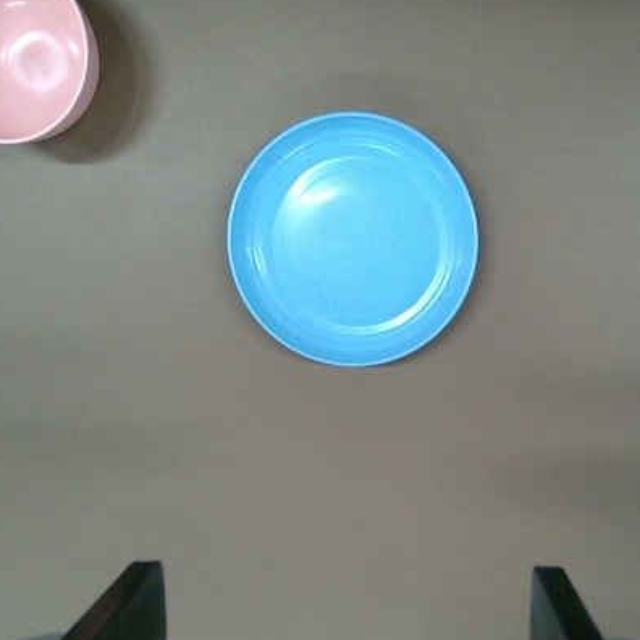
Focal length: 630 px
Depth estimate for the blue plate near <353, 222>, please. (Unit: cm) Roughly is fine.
approx. 51 cm
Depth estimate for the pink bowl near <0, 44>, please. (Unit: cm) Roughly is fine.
approx. 49 cm
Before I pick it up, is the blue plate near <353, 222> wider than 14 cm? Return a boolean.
true
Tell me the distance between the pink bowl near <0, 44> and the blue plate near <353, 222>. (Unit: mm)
approx. 311 mm
